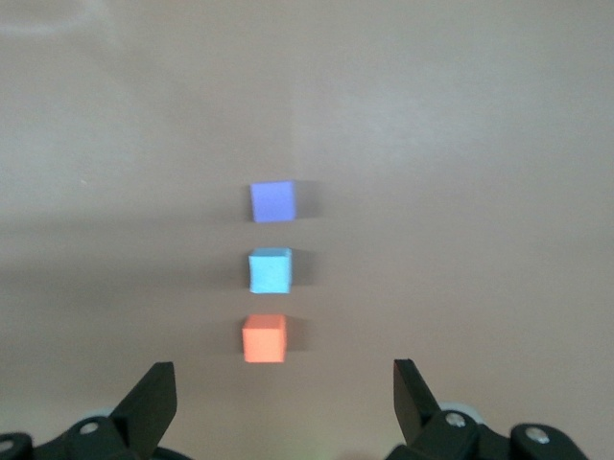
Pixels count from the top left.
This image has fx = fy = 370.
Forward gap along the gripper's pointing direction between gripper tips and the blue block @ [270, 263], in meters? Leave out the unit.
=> 0.43
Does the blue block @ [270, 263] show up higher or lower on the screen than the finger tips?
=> Higher
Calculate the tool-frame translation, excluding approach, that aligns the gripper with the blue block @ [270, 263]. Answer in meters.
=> 0.05 to the left / 0.04 down
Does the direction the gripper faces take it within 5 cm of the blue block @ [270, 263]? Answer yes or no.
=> No
